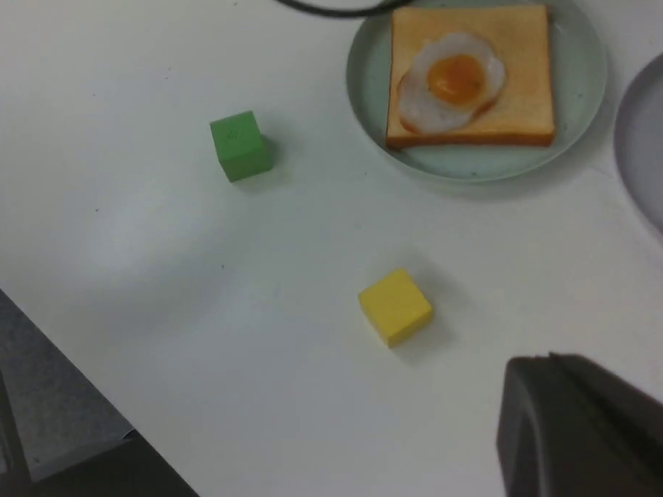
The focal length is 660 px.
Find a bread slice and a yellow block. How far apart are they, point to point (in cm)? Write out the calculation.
Bread slice: at (515, 124), depth ≈ 46.7 cm
Yellow block: at (396, 307), depth ≈ 42.3 cm
Offset across the image ≈ 15.5 cm
Depth offset = 46.7 − 42.3 = 4.4 cm
Distance = √(offset across the image² + depth offset²) = √(15.5² + 4.4²) = 16.1 cm
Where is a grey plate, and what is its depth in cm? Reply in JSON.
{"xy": [654, 133], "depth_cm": 46.5}
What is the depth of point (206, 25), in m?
0.569
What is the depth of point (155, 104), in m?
0.549
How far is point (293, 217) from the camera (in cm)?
49.4
